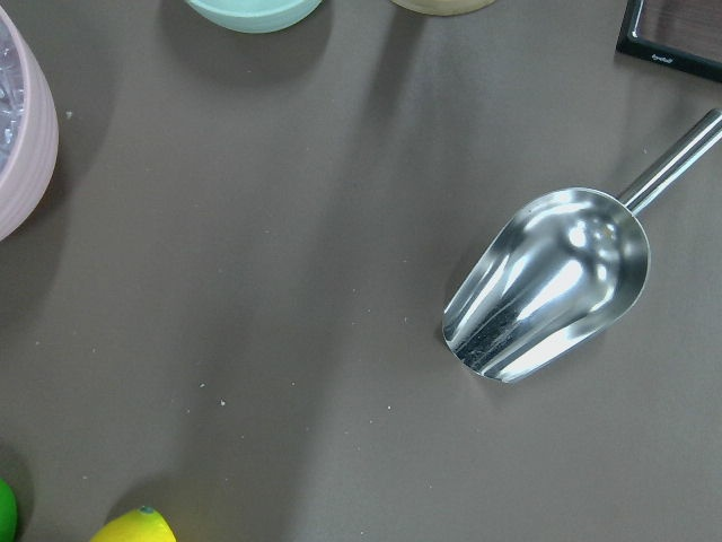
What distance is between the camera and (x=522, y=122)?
398 millimetres

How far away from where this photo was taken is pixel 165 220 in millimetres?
384

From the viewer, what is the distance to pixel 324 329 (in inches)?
14.79

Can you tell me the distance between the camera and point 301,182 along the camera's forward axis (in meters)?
0.39

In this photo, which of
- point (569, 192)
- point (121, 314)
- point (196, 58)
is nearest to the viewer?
point (569, 192)

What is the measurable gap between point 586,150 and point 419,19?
16.4 centimetres

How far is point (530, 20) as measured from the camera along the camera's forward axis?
0.41m

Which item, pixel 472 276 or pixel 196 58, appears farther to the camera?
pixel 196 58

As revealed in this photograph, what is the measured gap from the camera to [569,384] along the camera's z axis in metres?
0.37

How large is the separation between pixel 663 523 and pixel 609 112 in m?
0.30

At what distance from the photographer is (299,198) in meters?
0.39

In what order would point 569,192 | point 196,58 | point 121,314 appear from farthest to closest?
point 196,58
point 121,314
point 569,192

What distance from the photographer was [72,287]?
0.38 meters

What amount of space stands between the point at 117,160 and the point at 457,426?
1.035ft

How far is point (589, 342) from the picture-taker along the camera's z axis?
14.81 inches

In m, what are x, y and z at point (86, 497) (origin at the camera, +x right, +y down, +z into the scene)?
(-0.191, 0.157, 0.359)

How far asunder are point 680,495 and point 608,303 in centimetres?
14.7

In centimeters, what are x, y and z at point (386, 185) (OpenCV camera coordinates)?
(1.8, -6.2, 39.0)

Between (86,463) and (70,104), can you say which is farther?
(70,104)

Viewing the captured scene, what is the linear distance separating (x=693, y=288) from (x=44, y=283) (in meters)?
0.47

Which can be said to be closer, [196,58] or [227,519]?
[227,519]

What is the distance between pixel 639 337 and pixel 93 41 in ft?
1.53

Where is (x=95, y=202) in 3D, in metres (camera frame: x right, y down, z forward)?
(-0.198, -0.049, 0.386)
